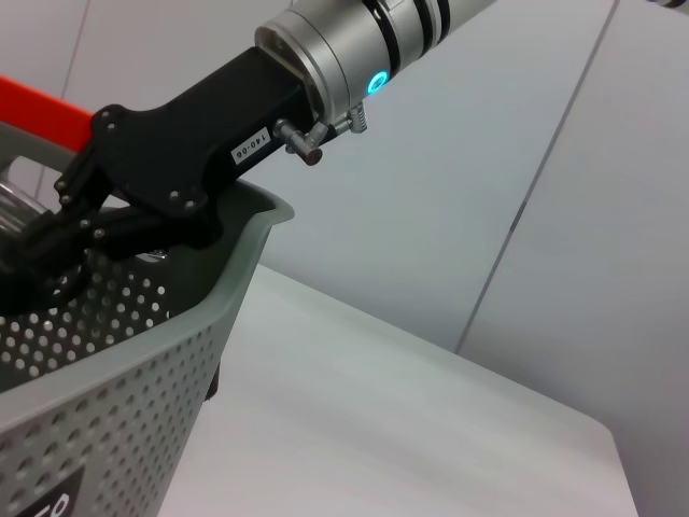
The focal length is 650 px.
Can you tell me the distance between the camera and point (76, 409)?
0.626 ft

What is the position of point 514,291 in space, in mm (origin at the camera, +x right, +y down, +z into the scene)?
(235, 38, 877)

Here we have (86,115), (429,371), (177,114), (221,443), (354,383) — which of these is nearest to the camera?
(177,114)

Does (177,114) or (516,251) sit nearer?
(177,114)

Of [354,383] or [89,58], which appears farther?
[89,58]

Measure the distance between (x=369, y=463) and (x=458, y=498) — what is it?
0.241 feet

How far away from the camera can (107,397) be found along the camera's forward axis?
206mm

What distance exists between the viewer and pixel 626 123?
81.7 cm

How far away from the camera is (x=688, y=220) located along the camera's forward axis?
0.813 meters

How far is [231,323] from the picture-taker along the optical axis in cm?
31.5

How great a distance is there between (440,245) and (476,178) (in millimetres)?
100

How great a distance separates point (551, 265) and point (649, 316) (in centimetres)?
13.4

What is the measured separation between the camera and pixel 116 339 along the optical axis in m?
0.375

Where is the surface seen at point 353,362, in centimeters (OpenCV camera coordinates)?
(1.7, 10.6, 69.5)

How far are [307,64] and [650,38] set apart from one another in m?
0.661

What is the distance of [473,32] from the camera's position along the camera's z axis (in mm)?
840

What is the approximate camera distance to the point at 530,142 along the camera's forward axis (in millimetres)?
845

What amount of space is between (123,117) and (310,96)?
0.085m

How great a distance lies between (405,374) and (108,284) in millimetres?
413

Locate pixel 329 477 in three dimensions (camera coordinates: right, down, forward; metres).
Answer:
(-0.005, 0.153, 0.470)

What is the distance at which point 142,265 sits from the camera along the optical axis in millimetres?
369

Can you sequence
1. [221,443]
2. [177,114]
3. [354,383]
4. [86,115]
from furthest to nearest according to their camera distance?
[354,383]
[221,443]
[86,115]
[177,114]

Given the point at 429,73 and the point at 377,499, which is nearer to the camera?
the point at 377,499
